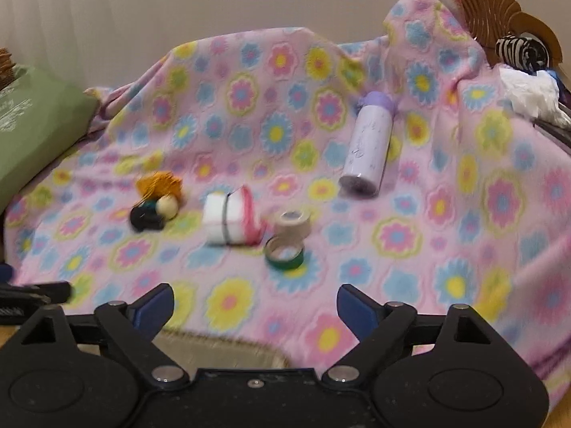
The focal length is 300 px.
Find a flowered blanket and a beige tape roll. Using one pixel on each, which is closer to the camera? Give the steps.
Flowered blanket: at (467, 220), depth: about 29.9 cm
Beige tape roll: at (293, 222), depth: about 37.5 cm
Depths: 29.9 < 37.5
Closer to the camera: flowered blanket
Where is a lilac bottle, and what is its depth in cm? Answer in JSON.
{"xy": [362, 173], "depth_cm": 41.1}
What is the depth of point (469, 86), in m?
0.323
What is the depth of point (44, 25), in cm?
54.8
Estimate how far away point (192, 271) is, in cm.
35.4
